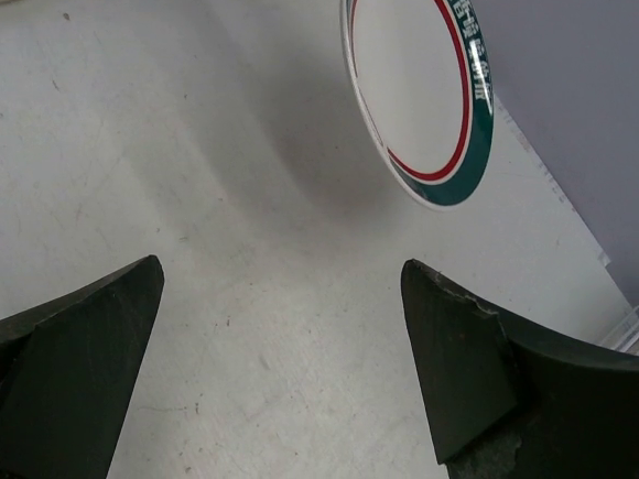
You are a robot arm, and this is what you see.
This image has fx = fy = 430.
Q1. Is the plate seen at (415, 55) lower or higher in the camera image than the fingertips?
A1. Higher

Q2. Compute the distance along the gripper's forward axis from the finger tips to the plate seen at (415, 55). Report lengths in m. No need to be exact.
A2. 0.22 m

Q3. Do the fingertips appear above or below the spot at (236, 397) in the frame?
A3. Above

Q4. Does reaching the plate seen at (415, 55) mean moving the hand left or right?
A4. Right

